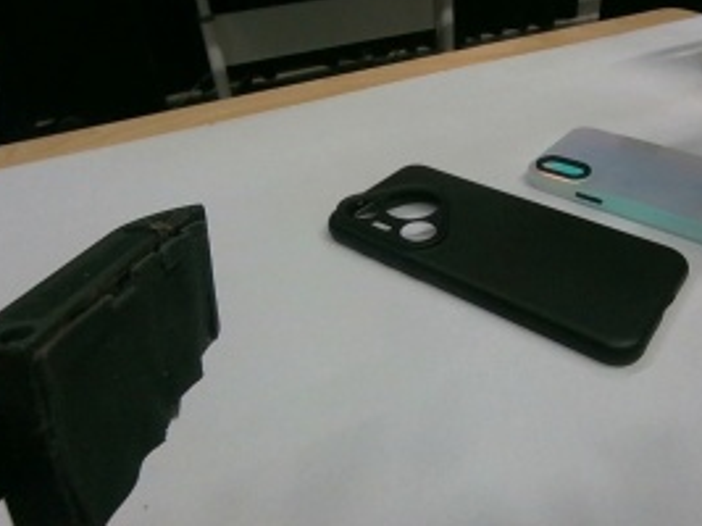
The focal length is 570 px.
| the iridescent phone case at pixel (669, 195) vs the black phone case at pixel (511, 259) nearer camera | the black phone case |
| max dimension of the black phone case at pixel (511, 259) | 6 in |
